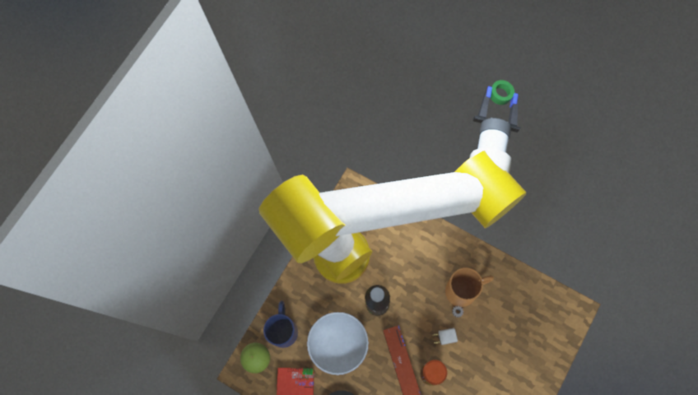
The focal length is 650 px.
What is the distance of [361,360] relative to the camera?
4.984ft

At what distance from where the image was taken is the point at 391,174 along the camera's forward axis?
255.7cm

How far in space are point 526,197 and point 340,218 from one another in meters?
1.521

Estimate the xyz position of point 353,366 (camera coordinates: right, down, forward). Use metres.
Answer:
(0.011, 0.398, 1.532)

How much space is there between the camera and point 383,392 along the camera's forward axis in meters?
1.547

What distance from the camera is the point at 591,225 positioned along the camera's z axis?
8.071ft

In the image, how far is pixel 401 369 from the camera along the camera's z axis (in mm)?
1525

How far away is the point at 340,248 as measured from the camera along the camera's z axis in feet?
4.502

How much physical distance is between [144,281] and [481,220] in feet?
3.043

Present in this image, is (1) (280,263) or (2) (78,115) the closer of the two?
(1) (280,263)

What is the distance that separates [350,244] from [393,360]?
30.7 cm

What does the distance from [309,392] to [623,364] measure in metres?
1.328

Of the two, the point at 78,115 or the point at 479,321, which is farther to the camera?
the point at 78,115

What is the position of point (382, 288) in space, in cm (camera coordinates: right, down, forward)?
(7.6, 20.8, 149.3)

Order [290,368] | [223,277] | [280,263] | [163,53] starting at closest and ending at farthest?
1. [163,53]
2. [290,368]
3. [223,277]
4. [280,263]

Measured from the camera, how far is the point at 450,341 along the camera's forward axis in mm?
1555

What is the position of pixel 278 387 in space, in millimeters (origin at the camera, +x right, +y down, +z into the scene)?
(-166, 448, 1538)

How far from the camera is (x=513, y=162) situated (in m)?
2.548

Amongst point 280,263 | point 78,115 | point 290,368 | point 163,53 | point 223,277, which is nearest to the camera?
point 163,53

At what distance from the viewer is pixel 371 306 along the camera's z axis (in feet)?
4.886

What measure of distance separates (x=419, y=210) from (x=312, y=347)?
0.526 m

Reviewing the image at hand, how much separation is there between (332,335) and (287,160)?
113.8 centimetres
